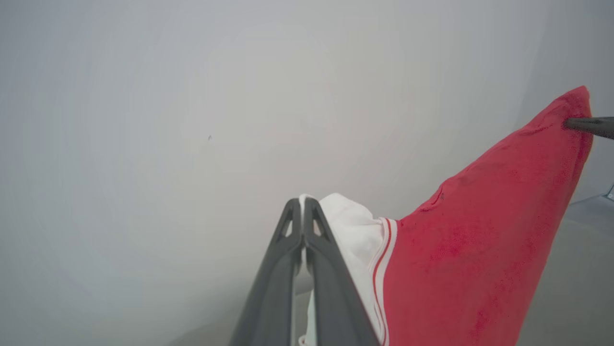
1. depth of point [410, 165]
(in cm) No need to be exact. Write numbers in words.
Fifty-one centimetres
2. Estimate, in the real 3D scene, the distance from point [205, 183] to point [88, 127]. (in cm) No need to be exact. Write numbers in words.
Twenty centimetres
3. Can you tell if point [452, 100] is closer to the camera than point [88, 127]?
Nope
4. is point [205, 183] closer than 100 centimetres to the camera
Yep
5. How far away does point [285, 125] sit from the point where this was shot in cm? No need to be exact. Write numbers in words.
Forty-two centimetres
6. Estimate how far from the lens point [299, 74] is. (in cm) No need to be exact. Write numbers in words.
Forty centimetres
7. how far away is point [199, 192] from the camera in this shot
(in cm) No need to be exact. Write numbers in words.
Forty-five centimetres
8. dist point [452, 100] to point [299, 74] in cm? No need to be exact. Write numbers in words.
Thirty-two centimetres
